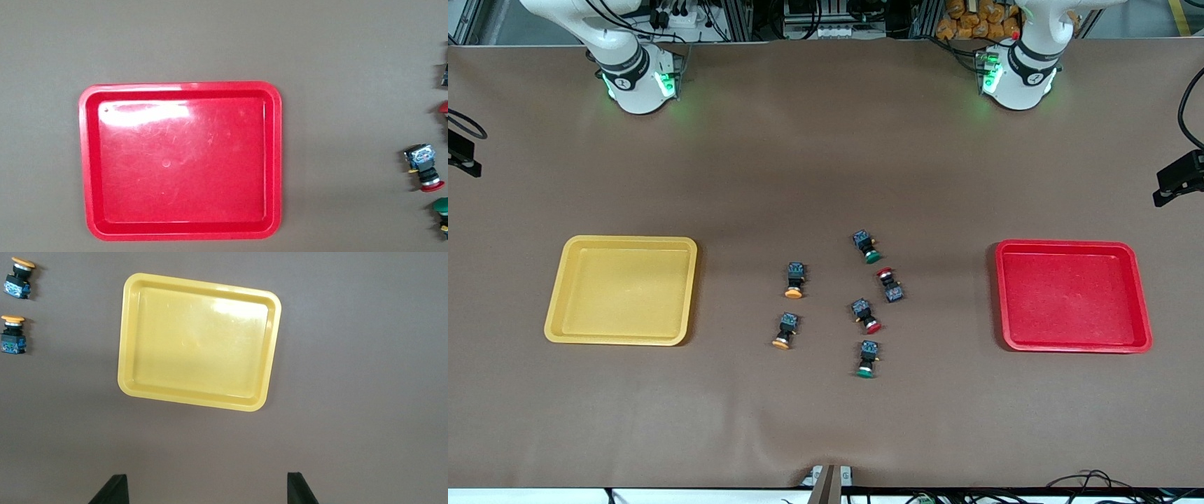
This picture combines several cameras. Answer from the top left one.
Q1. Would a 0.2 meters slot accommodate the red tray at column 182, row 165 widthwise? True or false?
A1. False

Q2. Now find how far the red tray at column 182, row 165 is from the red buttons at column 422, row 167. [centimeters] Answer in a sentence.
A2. Measured in 3D, the distance from the red buttons at column 422, row 167 to the red tray at column 182, row 165 is 41.0 centimeters.

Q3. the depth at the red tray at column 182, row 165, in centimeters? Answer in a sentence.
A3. In camera coordinates, the red tray at column 182, row 165 has a depth of 62.0 centimeters.

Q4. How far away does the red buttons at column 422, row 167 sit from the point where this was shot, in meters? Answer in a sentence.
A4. In this image, the depth of the red buttons at column 422, row 167 is roughly 0.596 meters.

